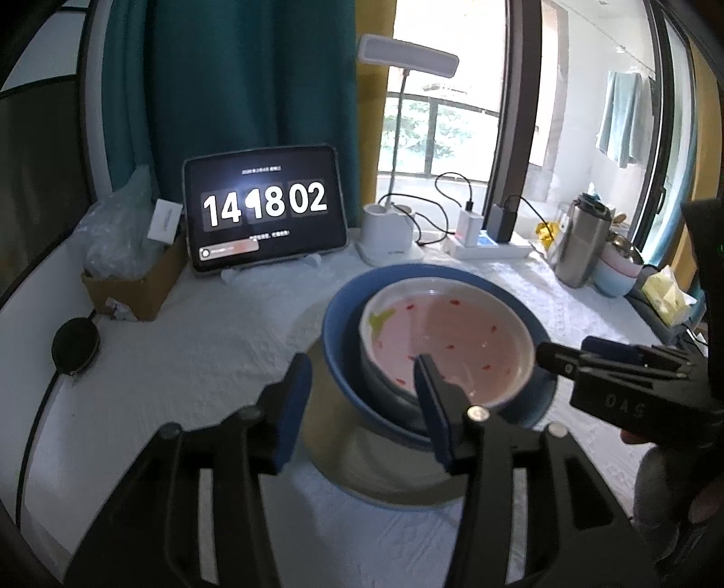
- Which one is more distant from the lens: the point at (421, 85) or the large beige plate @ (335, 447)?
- the point at (421, 85)
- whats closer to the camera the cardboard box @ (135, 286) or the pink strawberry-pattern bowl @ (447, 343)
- the pink strawberry-pattern bowl
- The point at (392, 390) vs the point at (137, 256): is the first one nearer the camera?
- yes
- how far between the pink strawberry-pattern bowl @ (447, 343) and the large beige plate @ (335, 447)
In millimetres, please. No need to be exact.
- around 117mm
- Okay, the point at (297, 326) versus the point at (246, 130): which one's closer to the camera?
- the point at (297, 326)
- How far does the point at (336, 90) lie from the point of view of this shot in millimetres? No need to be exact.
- around 334mm
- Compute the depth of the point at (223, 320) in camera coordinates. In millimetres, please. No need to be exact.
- around 304mm
